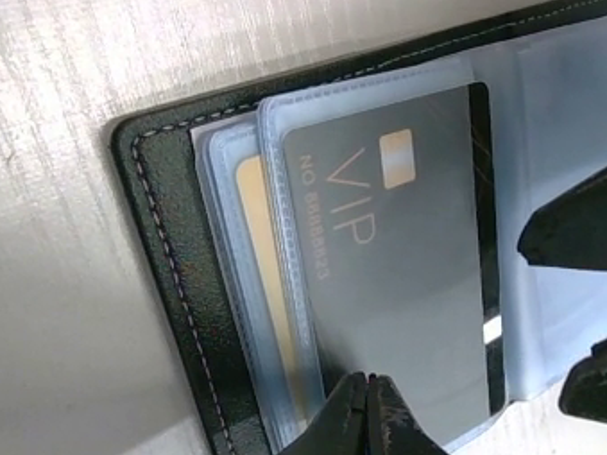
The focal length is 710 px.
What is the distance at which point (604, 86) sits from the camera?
0.177 meters

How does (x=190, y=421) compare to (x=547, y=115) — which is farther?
(x=547, y=115)

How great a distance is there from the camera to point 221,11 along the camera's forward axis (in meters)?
0.134

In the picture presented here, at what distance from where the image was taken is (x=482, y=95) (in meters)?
0.156

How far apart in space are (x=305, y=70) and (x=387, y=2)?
0.090 feet

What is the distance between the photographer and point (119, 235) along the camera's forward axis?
12.8cm

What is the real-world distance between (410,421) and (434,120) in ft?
0.221

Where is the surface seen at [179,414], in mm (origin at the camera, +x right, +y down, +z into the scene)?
(-24, 37, 137)

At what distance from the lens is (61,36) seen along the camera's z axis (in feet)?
0.391

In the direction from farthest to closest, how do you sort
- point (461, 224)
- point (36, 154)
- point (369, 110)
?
point (461, 224), point (369, 110), point (36, 154)

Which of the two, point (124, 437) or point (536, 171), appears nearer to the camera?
point (124, 437)

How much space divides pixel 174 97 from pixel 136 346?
4.6 cm

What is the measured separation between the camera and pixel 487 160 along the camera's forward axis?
0.160 meters

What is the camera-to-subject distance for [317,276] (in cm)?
14.0

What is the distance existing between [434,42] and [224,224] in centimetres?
6.8

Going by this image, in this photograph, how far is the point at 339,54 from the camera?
150 millimetres

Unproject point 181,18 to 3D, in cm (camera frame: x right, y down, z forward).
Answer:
(-2.1, -3.6, 13.0)

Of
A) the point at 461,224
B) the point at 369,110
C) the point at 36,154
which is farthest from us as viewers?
the point at 461,224

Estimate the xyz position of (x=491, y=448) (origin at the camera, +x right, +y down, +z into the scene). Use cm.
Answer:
(5.5, 6.4, 19.5)

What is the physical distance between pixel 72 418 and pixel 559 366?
12.7 centimetres

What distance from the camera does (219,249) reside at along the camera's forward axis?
5.17 inches

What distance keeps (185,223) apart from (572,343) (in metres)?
0.117

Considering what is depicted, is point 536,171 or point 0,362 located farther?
point 536,171
